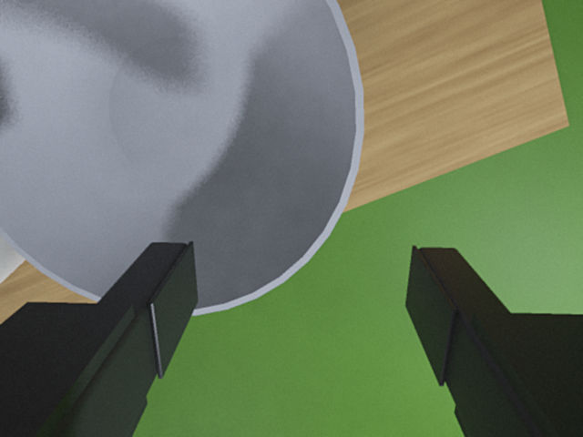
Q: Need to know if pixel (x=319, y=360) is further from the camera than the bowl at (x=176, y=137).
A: Yep
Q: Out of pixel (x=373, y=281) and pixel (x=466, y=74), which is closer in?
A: Pixel (x=466, y=74)
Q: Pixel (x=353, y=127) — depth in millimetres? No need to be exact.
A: 152 millimeters
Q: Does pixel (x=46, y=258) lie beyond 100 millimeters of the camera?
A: Yep
